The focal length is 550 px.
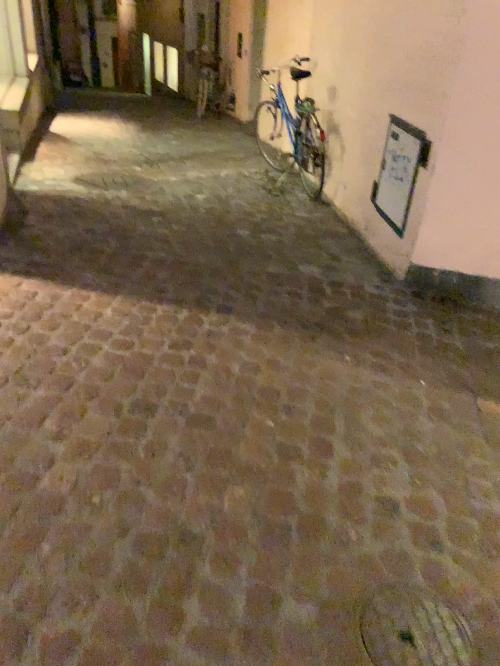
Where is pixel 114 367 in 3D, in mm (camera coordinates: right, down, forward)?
(-518, 158, 2123)

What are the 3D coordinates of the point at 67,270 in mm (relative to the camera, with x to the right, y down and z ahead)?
(-930, -284, 2828)

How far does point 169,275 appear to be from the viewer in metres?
2.88

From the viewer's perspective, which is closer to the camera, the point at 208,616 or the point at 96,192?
the point at 208,616

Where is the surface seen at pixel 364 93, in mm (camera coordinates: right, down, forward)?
(749, -1505, 3570)

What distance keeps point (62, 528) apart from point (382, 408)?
3.92 feet

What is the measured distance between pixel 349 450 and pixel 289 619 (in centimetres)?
65

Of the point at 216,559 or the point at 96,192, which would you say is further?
the point at 96,192

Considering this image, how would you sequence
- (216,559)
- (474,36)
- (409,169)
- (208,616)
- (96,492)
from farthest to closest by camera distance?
(409,169), (474,36), (96,492), (216,559), (208,616)

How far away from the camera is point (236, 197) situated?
4477 mm

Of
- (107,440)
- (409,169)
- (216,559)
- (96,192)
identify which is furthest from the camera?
(96,192)

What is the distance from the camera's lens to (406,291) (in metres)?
2.96

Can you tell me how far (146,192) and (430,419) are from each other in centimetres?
310

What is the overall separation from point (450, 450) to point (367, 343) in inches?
26.4

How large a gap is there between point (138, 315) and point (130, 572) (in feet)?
4.29

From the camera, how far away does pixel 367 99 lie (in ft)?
11.5

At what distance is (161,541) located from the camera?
4.84 feet

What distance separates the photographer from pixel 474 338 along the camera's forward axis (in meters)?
2.60

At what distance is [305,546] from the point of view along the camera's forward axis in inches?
59.5

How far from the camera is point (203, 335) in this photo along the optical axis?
2.39 meters

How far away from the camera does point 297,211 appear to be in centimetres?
423

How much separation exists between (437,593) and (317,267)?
2.01 metres
